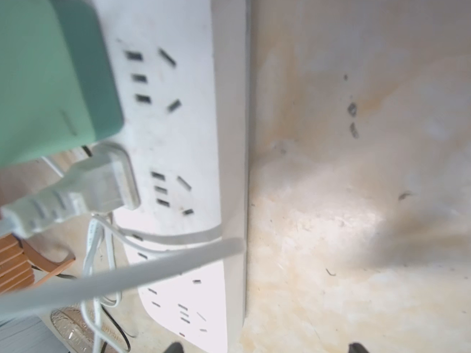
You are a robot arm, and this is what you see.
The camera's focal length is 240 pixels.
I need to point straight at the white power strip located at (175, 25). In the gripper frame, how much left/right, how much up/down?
1.0 inches to the left, 3.9 inches up
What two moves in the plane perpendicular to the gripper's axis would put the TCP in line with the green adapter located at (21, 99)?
2.6 inches to the left, 3.2 inches up
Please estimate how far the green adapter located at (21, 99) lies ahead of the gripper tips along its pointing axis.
0.3 inches
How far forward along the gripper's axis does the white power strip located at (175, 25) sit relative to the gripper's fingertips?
0.7 inches
